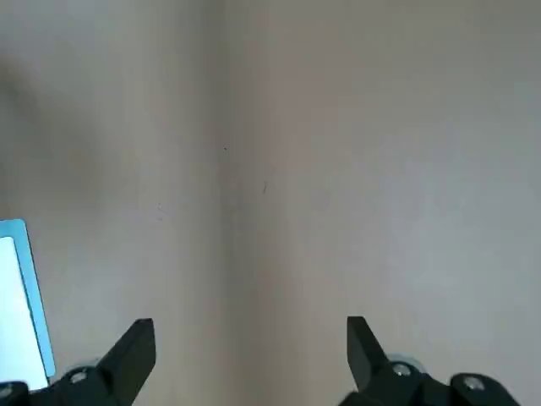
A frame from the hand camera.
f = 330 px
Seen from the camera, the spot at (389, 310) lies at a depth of 605 mm.
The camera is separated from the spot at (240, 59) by 569 mm.
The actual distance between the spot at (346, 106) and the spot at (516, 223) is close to 373 mm.
